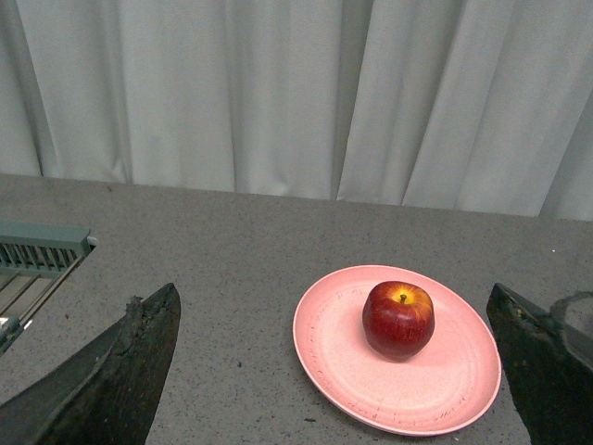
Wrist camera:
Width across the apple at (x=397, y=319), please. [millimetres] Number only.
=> 73
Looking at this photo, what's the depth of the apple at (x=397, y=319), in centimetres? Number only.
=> 37.4
